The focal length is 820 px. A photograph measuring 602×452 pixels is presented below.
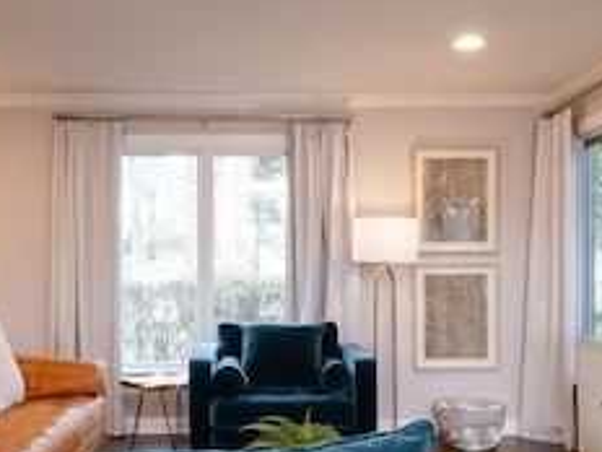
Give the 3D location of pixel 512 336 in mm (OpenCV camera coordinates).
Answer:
(1448, 795, 6046)

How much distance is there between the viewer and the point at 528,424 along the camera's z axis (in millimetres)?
5857

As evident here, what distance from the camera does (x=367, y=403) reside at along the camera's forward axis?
478cm

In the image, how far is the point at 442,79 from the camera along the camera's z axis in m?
5.66

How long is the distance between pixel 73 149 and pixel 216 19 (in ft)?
6.36

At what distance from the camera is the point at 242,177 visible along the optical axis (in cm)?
600

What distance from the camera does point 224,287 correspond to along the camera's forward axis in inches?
234

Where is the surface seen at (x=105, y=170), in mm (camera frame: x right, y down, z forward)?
(-1388, -387, 5685)

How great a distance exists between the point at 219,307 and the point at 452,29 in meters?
2.52

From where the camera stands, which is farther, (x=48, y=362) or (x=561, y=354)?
(x=561, y=354)

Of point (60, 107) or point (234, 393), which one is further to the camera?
point (60, 107)

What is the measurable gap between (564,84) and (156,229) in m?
2.90

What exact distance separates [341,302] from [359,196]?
78 centimetres

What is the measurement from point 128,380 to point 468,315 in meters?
2.46

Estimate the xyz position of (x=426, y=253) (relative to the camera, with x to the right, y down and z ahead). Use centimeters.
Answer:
(86, 21, 605)

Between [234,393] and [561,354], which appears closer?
[234,393]

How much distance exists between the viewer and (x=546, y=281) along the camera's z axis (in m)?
5.87

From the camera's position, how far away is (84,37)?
14.5 ft

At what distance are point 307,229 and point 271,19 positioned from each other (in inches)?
76.0

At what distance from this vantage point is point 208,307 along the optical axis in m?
5.92

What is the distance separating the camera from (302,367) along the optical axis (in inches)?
203
